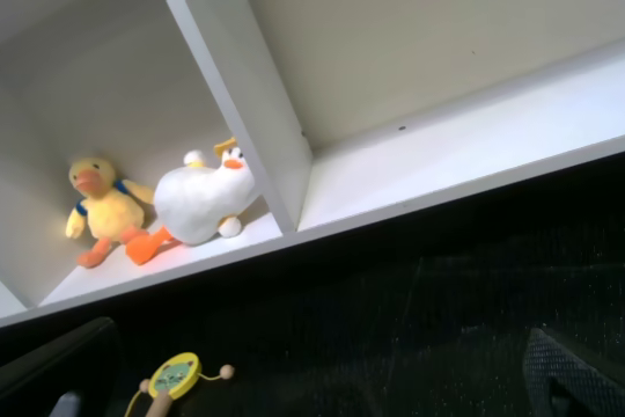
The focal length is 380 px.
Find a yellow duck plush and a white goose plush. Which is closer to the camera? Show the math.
Yellow duck plush: pixel (109, 210), depth ≈ 44.8 cm
White goose plush: pixel (204, 195), depth ≈ 34.4 cm
Depths: 34.4 < 44.8
Closer to the camera: white goose plush
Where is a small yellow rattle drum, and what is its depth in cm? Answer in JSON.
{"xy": [176, 377], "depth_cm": 34.0}
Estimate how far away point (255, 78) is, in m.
0.341
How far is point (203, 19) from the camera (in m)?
0.266
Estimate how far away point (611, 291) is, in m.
0.261
